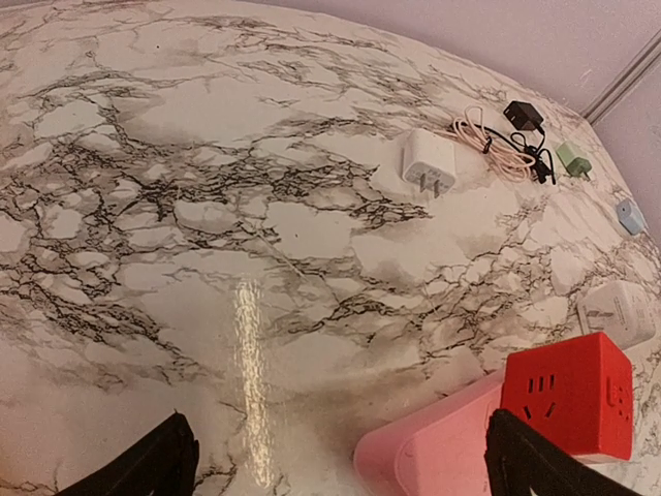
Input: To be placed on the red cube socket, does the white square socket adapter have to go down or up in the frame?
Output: Down
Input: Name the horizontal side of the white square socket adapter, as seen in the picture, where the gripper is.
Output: Left
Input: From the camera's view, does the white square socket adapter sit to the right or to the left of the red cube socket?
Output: Left
